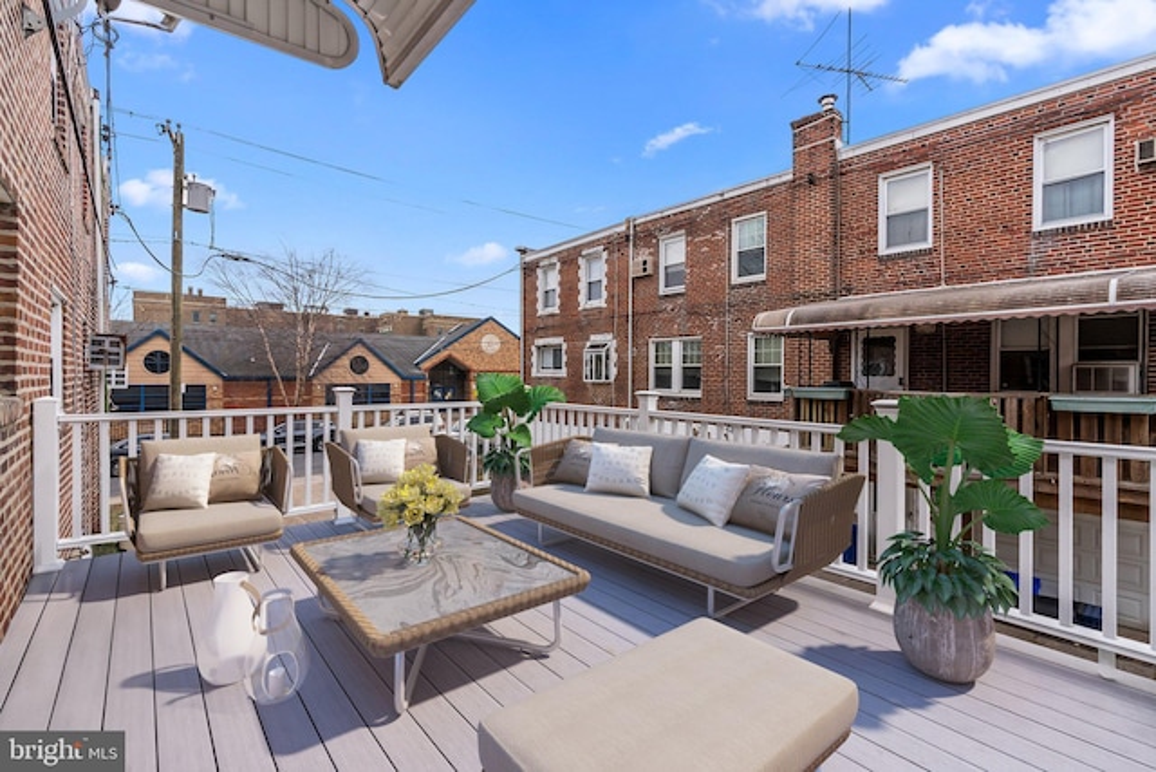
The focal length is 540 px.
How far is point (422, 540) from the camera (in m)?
2.778
